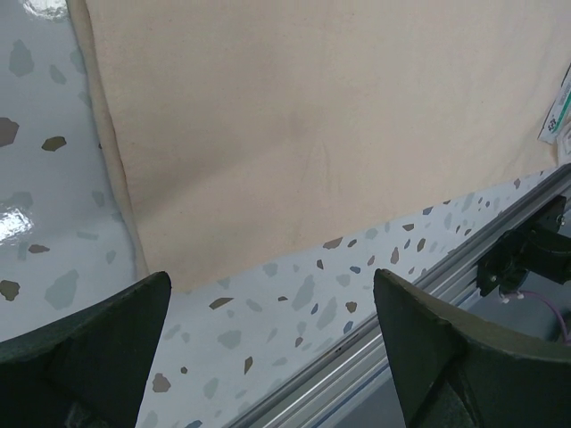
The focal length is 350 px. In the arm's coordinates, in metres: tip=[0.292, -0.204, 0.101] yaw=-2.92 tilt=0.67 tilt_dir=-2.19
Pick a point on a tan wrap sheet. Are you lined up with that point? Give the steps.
Tan wrap sheet: pixel (282, 127)
Where the gripper would land, going straight down: (206, 209)
Error right in the picture ~ 0.053 m
Error up in the picture ~ 0.045 m
Picture right, in the arm's axes = (cos(yaw), sin(yaw)) = (cos(-2.92), sin(-2.92)) = (-0.976, -0.220)
Picture up, in the arm's axes = (-sin(yaw), cos(yaw)) = (0.220, -0.976)
Move = error right * picture right + error up * picture up = 0.053 * (-0.976, -0.220) + 0.045 * (0.220, -0.976) = (-0.042, -0.056) m
Target = tip + move = (0.292, -0.204) + (-0.042, -0.056) = (0.250, -0.260) m
Length of the move = sqrt((-0.042)**2 + (-0.056)**2) = 0.070 m
Lined up (within 0.02 m)? 0.070 >= 0.02, so no
